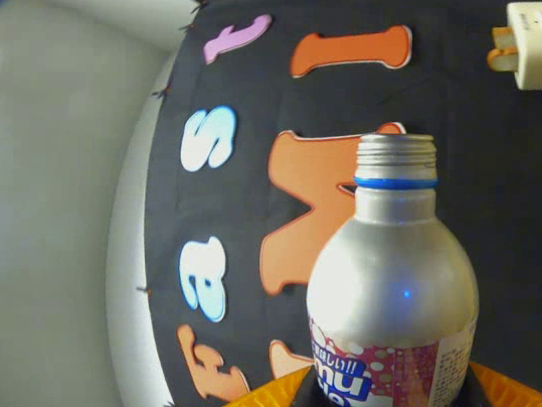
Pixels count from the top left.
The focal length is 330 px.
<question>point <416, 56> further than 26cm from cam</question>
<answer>yes</answer>
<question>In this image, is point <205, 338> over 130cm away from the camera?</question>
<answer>no</answer>
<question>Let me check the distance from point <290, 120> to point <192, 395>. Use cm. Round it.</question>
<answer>87</answer>
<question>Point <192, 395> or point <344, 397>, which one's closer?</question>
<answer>point <344, 397></answer>
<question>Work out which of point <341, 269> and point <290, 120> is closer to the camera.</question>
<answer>point <341, 269></answer>
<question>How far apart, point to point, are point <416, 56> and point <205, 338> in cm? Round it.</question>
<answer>81</answer>
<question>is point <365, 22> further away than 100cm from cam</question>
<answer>no</answer>
